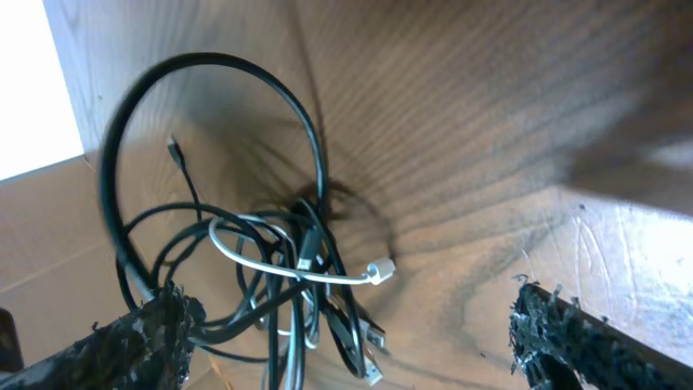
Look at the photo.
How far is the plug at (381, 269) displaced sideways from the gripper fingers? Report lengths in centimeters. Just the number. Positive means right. +2.0
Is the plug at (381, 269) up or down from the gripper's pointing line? down
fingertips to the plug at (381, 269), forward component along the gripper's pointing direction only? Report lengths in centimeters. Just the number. 8.0
